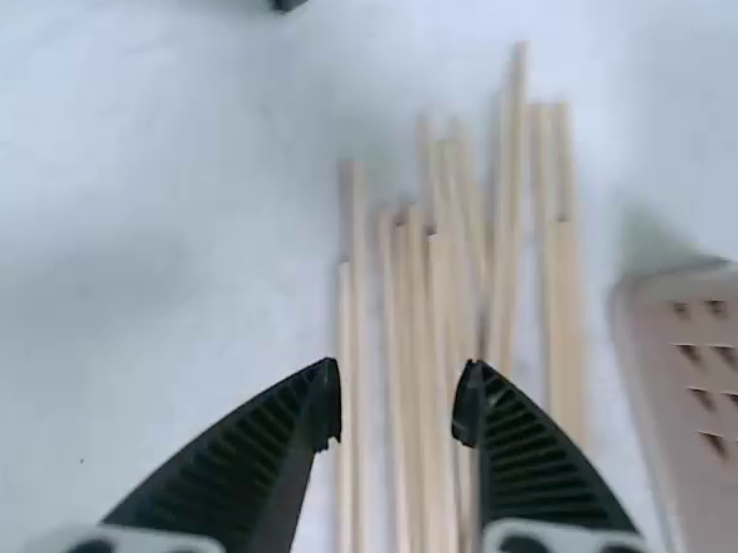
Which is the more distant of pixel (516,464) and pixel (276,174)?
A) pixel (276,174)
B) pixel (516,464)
A) pixel (276,174)
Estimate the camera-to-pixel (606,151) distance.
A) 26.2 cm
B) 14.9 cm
A) 26.2 cm
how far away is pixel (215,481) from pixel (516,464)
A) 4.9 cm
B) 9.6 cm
A) 4.9 cm
